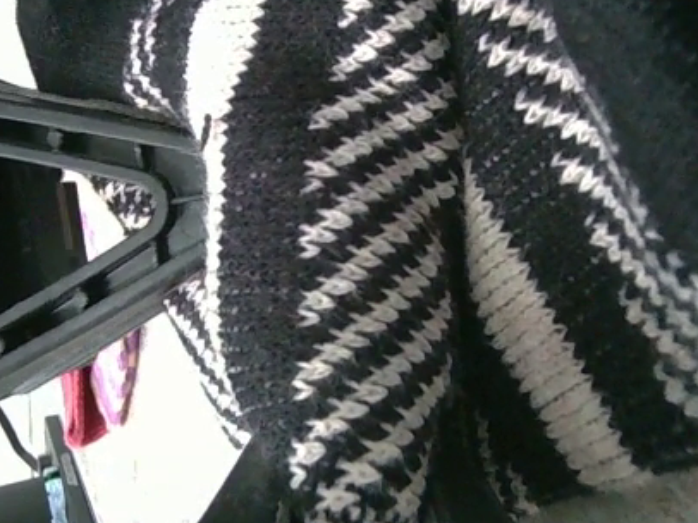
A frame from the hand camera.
### Looking at the image, is the black-and-white sock at 471,112 situated on the gripper's left or right?
right

### In the camera on the hand, the black-and-white sock at 471,112 is how much up or down from the gripper center line?
up 4.5 centimetres

